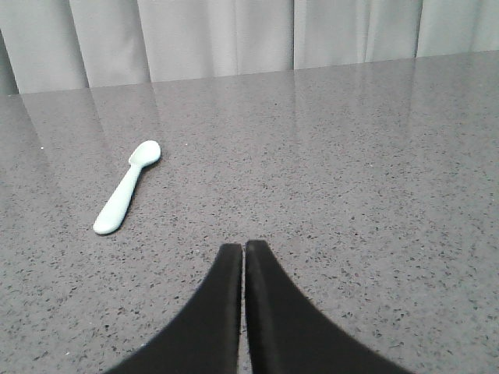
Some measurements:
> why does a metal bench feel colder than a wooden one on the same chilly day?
Metal conducts heat away from your skin faster than wood does.
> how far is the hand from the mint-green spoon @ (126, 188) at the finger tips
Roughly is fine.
26 centimeters
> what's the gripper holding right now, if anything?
nothing
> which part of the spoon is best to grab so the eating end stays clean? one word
Handle
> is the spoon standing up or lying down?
lying down
